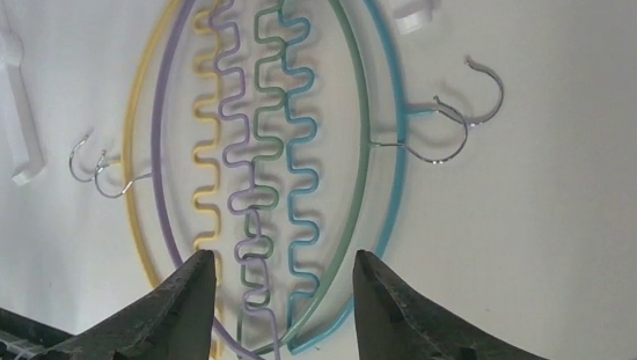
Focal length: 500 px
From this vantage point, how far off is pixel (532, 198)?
The depth of pixel (532, 198) is 398 mm.
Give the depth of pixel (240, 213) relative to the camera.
The z-distance from the camera to pixel (240, 213) is 483 mm.
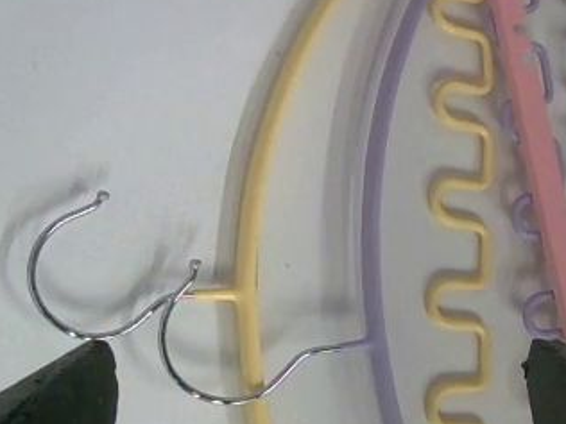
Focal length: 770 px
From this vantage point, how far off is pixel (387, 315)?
The depth of pixel (387, 315) is 337 mm.
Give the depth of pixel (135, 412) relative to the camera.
The z-distance from the camera to pixel (135, 412) is 289 mm.
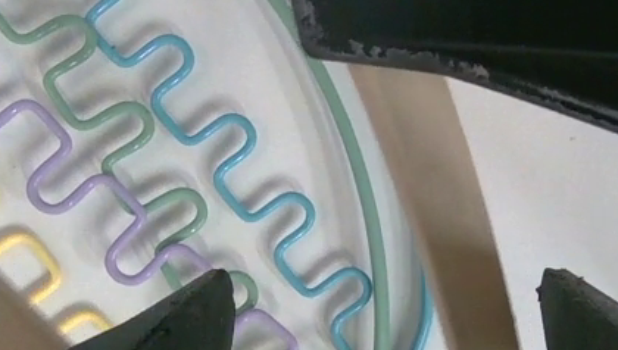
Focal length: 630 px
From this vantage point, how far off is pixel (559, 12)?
The depth of pixel (559, 12) is 66 mm.
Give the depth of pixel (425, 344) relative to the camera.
The z-distance from the camera to pixel (425, 344) is 327 mm.
